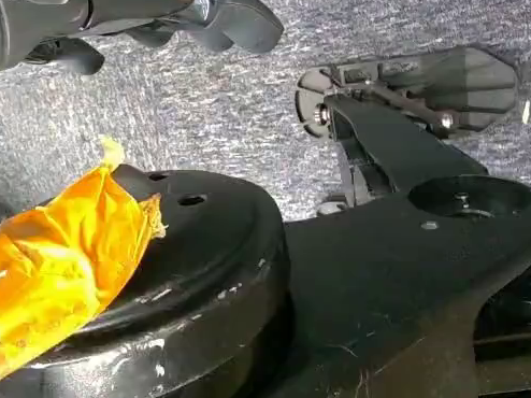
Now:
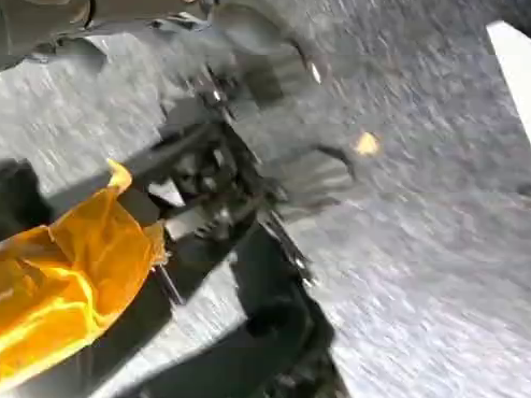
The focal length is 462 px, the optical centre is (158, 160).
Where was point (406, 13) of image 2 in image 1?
out of view
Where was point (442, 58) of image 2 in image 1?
out of view
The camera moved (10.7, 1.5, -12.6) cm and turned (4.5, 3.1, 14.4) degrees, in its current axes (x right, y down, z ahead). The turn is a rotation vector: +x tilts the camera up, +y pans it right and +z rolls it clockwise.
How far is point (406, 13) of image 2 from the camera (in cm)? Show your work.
Match in image 1: out of view, so can't triangulate
Depth ≈ 62.1 cm
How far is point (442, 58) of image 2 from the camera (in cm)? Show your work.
Match in image 1: out of view, so can't triangulate
Depth ≈ 62.6 cm
